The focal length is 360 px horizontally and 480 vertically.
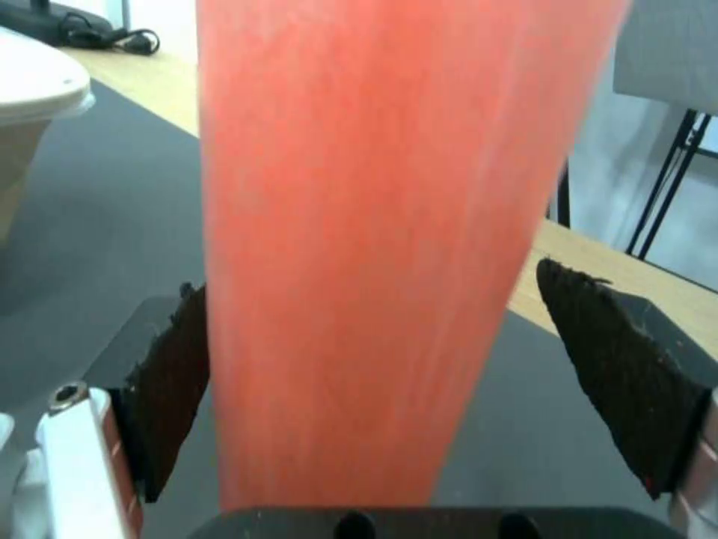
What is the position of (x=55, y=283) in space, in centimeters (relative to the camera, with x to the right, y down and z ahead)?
(-15.9, 0.6, 18.8)

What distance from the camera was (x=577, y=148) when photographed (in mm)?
2161

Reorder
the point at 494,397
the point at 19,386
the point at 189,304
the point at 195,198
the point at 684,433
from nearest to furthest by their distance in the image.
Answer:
the point at 684,433, the point at 189,304, the point at 19,386, the point at 494,397, the point at 195,198

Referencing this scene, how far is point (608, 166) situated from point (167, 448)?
8.434 feet

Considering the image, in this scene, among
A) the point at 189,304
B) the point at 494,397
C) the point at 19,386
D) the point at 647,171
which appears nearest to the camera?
the point at 189,304

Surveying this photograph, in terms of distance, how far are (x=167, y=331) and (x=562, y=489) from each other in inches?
6.99

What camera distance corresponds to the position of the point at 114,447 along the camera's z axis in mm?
71

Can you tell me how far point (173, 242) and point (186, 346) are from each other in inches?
6.49

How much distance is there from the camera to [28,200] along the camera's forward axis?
9.17 inches

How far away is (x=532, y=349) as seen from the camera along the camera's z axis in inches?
9.63

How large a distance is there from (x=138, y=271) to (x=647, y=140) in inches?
100.30

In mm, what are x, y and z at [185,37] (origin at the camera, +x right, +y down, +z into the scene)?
(-317, -314, 655)

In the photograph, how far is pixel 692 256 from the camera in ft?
6.446

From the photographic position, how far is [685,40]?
1.092 metres

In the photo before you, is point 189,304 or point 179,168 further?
point 179,168

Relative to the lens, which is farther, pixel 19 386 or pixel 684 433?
pixel 19 386

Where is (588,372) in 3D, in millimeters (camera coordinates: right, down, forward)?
(64, 22, 102)

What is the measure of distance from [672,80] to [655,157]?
3.503ft

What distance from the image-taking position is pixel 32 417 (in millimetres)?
137

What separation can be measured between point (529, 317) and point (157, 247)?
0.868ft

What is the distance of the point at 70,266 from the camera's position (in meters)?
0.199

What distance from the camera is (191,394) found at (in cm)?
9.7
